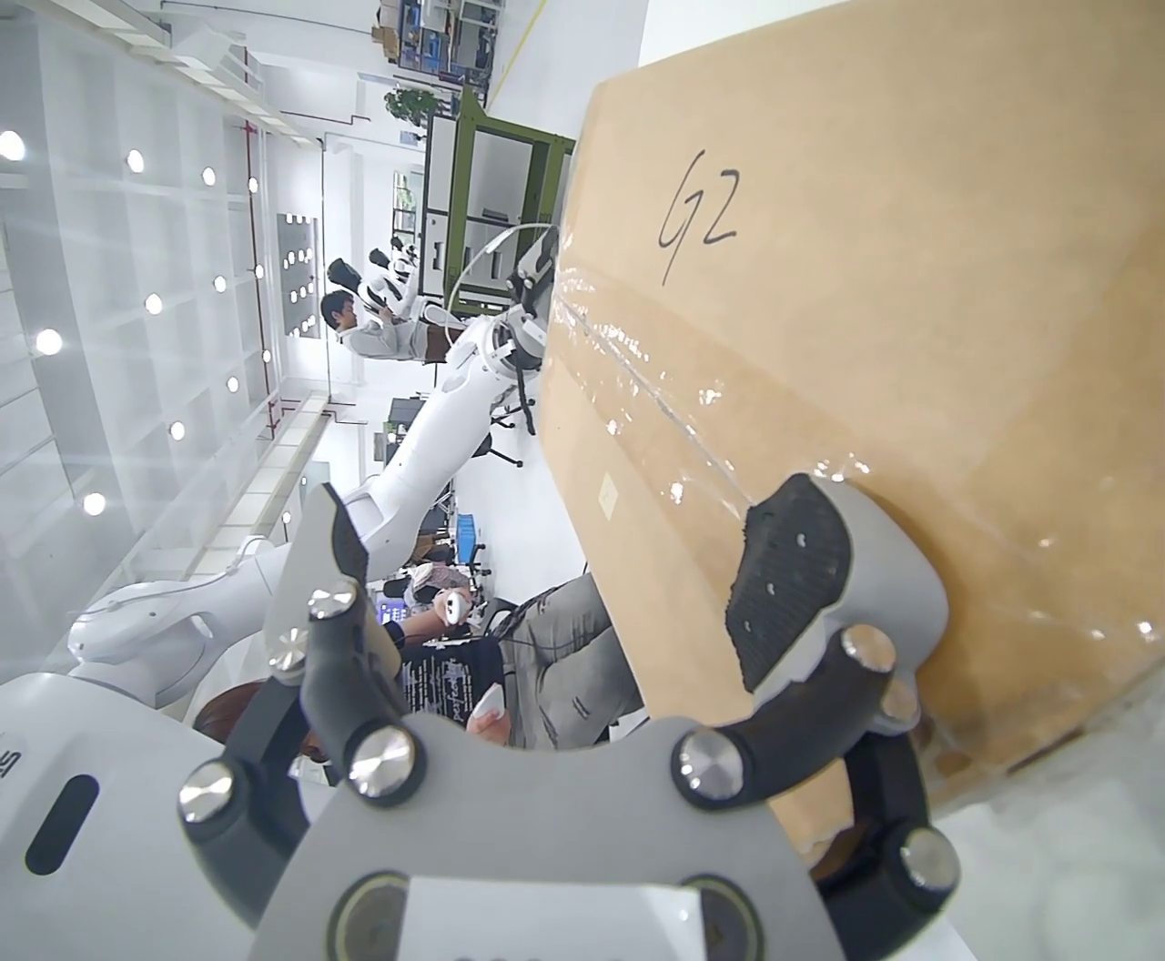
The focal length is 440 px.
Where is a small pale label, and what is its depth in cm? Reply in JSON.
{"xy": [608, 495], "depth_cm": 22.3}
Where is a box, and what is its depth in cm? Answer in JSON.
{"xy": [867, 245], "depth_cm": 9.0}
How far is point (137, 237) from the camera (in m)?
4.18
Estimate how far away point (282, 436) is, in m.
6.19
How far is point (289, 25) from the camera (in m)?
4.67
